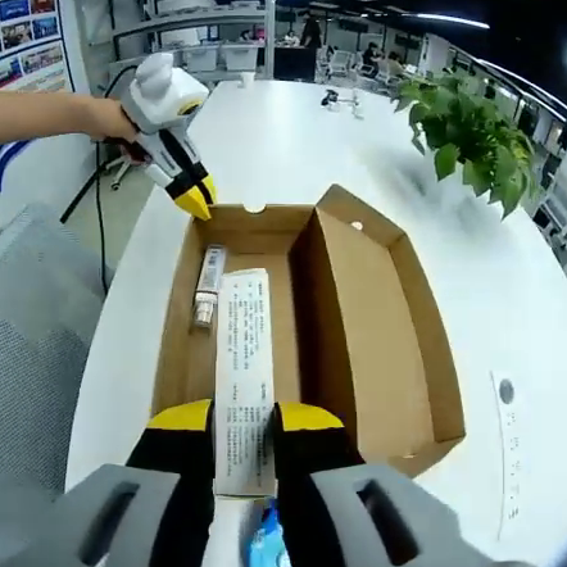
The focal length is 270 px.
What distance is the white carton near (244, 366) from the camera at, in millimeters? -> 121 millimeters
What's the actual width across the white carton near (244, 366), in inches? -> 1.1 inches
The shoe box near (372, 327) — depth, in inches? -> 9.6 inches
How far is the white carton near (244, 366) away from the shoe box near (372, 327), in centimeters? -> 17.7 centimeters
